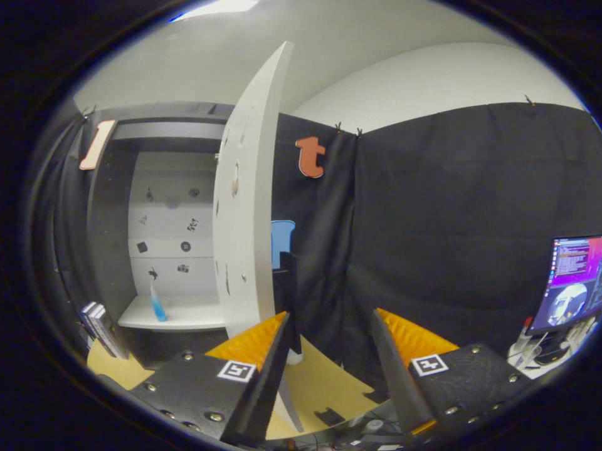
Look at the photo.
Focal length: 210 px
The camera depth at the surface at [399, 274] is 99 centimeters.
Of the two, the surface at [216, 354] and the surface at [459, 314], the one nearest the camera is the surface at [216, 354].
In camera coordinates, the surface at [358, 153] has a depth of 136 centimeters.
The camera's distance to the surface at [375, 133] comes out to 123 centimeters.
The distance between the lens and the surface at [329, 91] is 182 centimeters.
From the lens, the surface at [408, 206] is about 100 centimeters away.
